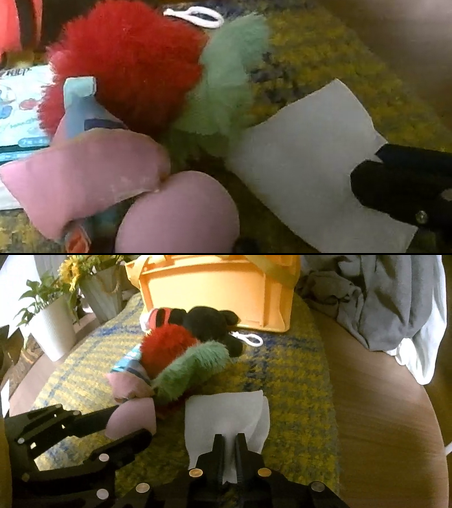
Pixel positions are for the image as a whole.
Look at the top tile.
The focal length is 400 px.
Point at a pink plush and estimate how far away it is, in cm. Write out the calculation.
Position in the image: (170, 250)
Endpoints: (114, 251), (231, 251)
Apparent span = 231 − 114 = 117 px
Physical span ≈ 3.3 cm
Distance = focal length × physical span / apparent span = 400 × 3.3 / 117 = 11.3 cm
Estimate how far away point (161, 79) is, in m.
0.14
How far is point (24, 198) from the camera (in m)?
0.12
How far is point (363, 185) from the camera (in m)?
0.14
